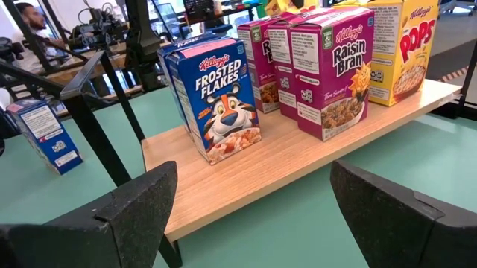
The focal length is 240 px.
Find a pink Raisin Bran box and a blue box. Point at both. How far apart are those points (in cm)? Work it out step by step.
Pink Raisin Bran box: pixel (332, 38), depth ≈ 21.5 cm
Blue box: pixel (40, 126), depth ≈ 39.0 cm
Difference in the image plane ≈ 41.2 cm
Depth difference = 39.0 − 21.5 = 17.5 cm
Straight-line distance = √(difference in the image plane² + depth difference²) = √(41.2² + 17.5²) = 44.8 cm
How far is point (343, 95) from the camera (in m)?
0.25
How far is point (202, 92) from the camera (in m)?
0.24
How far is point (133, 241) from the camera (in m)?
0.07
